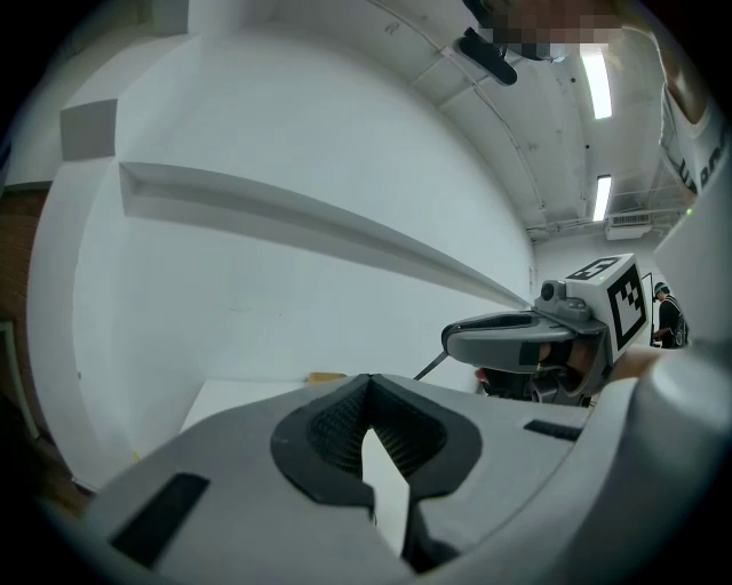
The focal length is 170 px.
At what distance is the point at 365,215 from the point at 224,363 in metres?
0.835

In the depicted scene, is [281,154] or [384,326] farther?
[384,326]

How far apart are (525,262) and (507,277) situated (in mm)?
1515

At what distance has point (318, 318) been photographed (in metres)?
0.743

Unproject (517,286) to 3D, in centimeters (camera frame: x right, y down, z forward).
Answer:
(217.8, -6.1, 203.8)

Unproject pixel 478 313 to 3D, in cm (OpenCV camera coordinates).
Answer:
(111.6, 23.3, 154.7)

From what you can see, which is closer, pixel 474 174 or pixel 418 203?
pixel 418 203

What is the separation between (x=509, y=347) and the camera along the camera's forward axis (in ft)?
0.341

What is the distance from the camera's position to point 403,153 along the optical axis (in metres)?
0.858

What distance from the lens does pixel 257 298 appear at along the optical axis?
61.7 cm

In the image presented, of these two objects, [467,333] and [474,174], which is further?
[474,174]

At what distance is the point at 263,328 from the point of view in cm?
62.2

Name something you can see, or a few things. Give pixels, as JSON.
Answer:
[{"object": "thin spoon", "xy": [431, 367]}]

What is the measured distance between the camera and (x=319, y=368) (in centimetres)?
73.3

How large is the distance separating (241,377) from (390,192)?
106.5 cm

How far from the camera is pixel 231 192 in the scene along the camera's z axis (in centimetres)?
53.4

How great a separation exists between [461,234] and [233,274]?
1369mm

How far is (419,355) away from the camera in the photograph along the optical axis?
3.512ft
